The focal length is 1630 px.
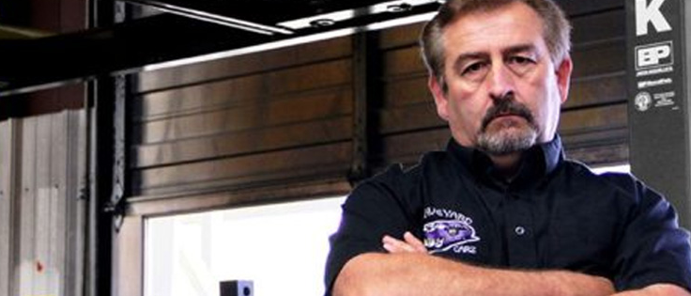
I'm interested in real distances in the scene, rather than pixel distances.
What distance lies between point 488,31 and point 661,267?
19.4 inches

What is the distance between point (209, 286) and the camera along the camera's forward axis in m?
8.84

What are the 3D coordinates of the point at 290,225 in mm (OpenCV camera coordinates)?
(-286, 401, 8467)

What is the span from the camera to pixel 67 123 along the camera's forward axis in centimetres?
926

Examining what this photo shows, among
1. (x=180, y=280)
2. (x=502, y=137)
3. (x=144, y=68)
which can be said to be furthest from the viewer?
(x=180, y=280)

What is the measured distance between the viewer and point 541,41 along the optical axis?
2.82 meters

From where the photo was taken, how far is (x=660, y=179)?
3788mm

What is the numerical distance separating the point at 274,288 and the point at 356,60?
1.29 metres

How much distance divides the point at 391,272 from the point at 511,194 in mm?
302

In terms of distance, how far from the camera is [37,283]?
9.28 m

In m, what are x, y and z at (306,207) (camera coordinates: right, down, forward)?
(-0.20, 0.31, 8.38)

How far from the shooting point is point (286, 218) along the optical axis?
8.50 m

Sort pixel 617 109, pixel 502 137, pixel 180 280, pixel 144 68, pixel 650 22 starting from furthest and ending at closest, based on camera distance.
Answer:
pixel 180 280, pixel 617 109, pixel 144 68, pixel 650 22, pixel 502 137

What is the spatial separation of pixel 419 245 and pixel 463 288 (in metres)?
0.17

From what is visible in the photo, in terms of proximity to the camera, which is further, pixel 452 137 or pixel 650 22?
pixel 650 22

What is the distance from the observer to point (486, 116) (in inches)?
109

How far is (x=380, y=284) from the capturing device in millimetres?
2585

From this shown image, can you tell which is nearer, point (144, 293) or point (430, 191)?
point (430, 191)

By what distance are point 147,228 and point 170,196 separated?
0.31 metres

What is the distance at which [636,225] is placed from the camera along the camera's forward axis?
2.73 meters

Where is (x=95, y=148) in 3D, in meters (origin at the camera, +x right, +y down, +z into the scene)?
(-1.41, 0.00, 9.15)

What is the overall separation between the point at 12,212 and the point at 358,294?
7093mm

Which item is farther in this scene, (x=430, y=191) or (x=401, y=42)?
(x=401, y=42)
